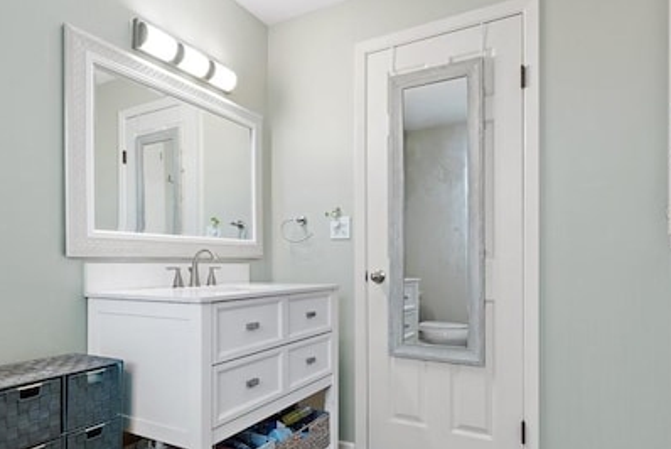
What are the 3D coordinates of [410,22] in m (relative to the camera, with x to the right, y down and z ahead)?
(0.37, -1.01, 2.36)

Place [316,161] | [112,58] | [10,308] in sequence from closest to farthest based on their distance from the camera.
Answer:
[10,308], [112,58], [316,161]

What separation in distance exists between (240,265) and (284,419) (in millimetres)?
831

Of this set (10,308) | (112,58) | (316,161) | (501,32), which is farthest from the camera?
(316,161)

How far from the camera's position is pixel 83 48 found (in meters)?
1.67

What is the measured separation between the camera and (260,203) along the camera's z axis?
2595mm

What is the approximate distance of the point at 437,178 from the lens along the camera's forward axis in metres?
2.23

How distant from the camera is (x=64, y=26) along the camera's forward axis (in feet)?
5.32

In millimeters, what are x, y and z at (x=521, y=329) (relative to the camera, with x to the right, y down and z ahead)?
(815, 471, 2015)

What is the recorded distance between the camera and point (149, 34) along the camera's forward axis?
1888 mm

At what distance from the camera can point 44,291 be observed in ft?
4.94

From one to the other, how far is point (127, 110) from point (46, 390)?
3.69 ft

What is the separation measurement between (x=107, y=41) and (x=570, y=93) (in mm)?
1905

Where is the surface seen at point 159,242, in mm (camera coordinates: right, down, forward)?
(-767, 82, 1928)

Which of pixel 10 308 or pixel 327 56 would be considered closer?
pixel 10 308

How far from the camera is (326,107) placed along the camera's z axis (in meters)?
2.56

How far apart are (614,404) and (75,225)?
2.19 meters

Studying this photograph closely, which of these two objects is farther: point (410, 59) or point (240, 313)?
point (410, 59)

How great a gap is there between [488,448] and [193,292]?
150 centimetres

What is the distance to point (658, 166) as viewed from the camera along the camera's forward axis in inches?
71.6

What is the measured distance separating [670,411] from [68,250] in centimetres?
231

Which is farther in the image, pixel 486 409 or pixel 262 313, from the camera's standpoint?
pixel 486 409

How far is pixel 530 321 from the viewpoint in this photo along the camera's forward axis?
1.99 meters
